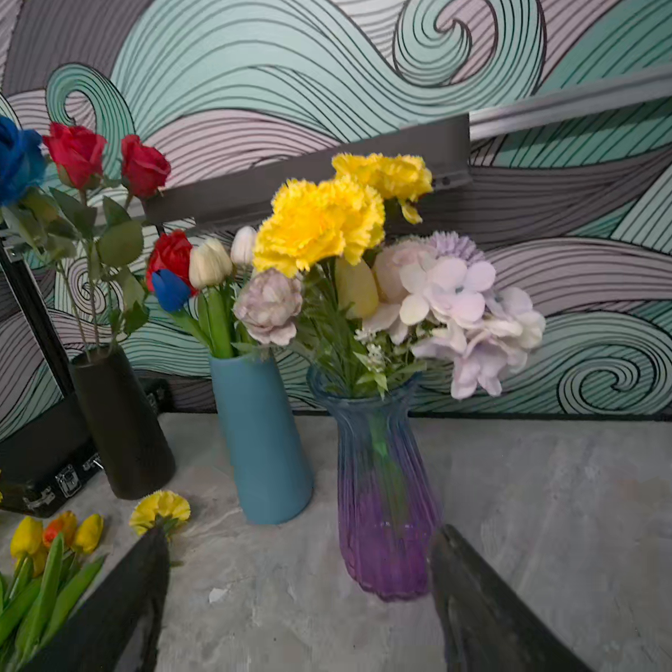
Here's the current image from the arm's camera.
(1) 0.23 m forward along the gripper axis — would that still leave it short of the purple vase at (386,512)?
Solution: No.
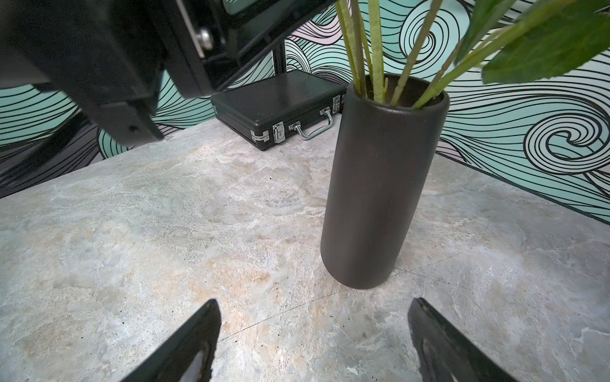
(2) 0.2 m forward along the gripper axis — would that still leave it short of the black cylinder vase at (380,185)?
Solution: No.
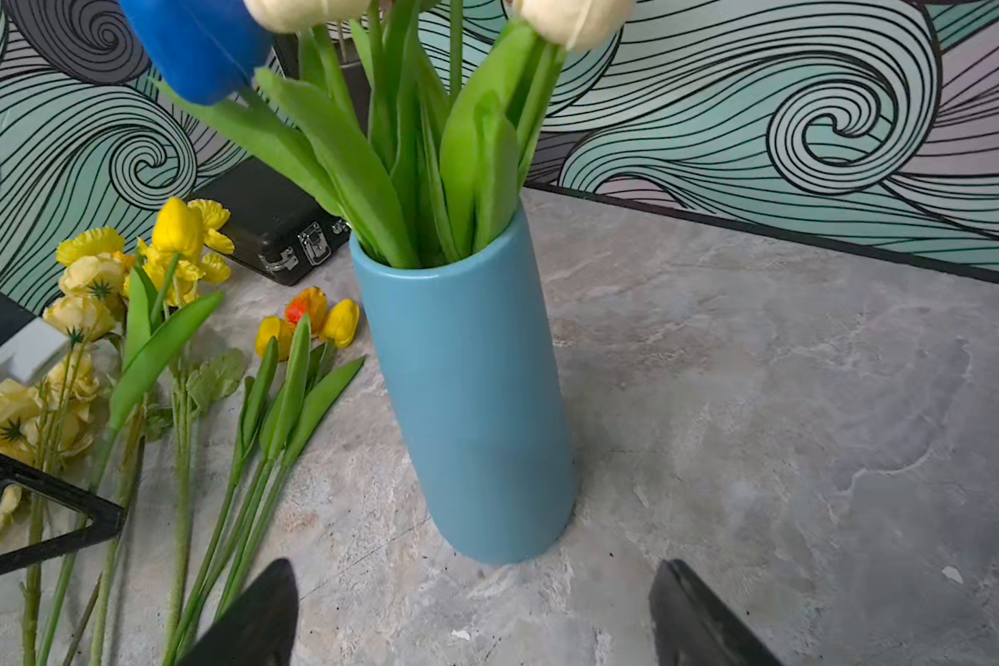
(3) 0.2 m forward along the gripper axis — would that still leave it short of the blue vase at (466,393)?
Solution: No.
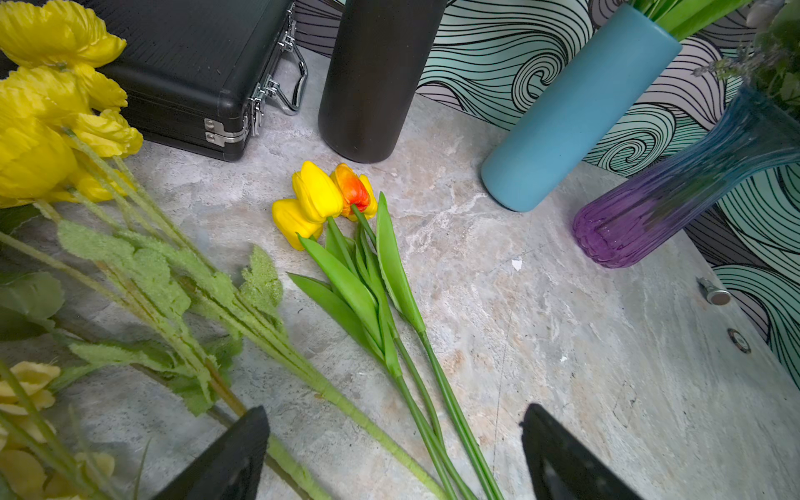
(4) 0.09 m forward along the gripper axis — would that still leave it short of the yellow tulips at (318,195)?
Solution: Yes.
